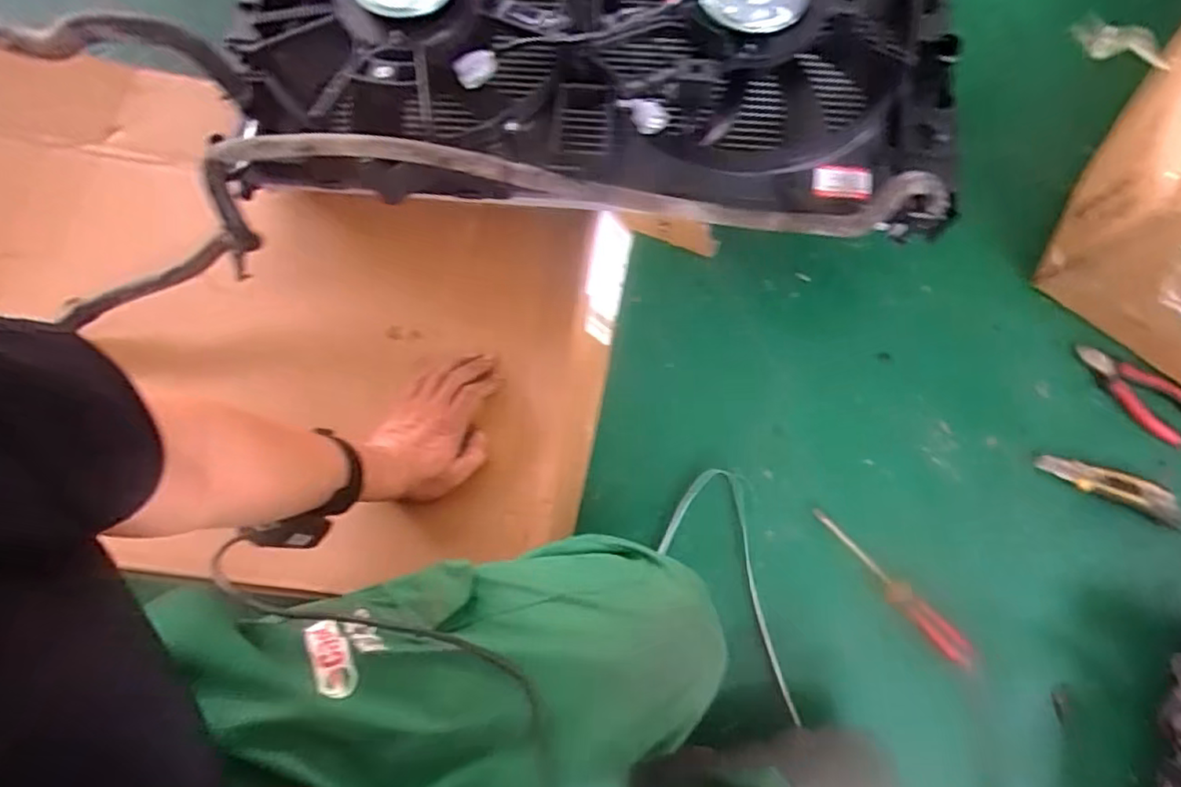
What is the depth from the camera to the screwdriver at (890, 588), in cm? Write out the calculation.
Edge pixels: (814, 508), (974, 668)
Real size across the view ≈ 25.5 cm
Size in the image = √((974 − 814)² + (668 − 508)²) = 226 px
Focal length ≈ 610 px
Distance from the camera = focal length × real size ÷ size in the image = 610 × 25.5 ÷ 226 = 68.8 cm
